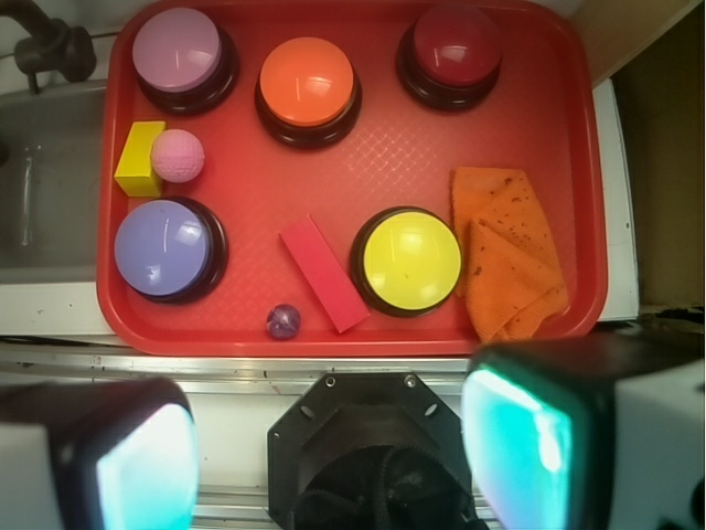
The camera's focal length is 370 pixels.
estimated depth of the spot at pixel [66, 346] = 29.2 cm
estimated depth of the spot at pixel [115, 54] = 28.9 cm
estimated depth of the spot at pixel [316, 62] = 26.7 cm
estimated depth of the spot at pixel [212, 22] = 27.7 cm
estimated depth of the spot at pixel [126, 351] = 28.7 cm
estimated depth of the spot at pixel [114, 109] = 28.2 cm
